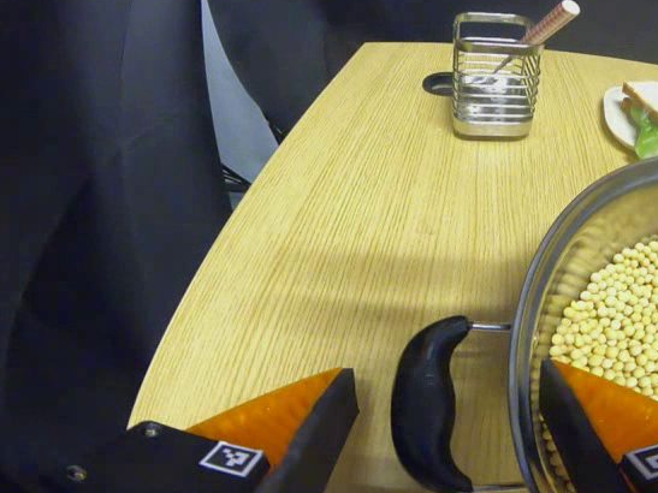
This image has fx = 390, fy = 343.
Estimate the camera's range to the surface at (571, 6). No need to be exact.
17 cm

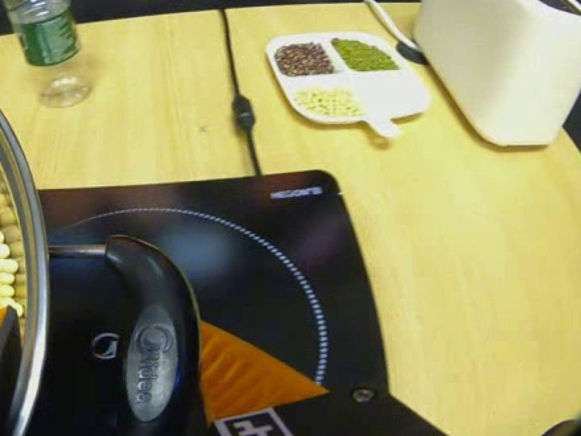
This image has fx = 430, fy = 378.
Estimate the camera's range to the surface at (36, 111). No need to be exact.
38 cm

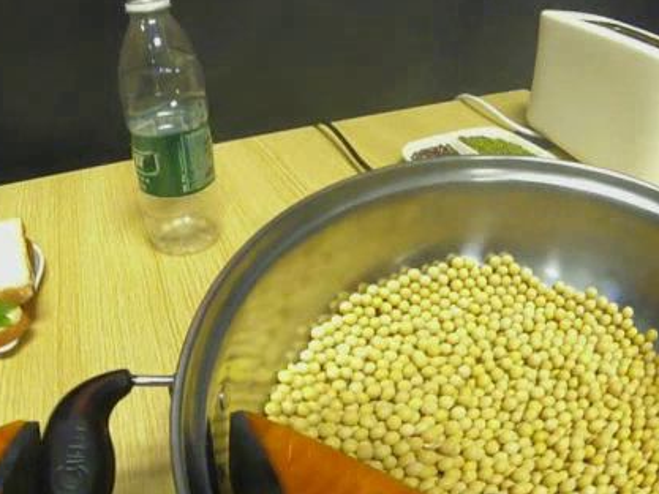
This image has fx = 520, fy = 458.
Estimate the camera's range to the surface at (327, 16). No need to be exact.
57 cm

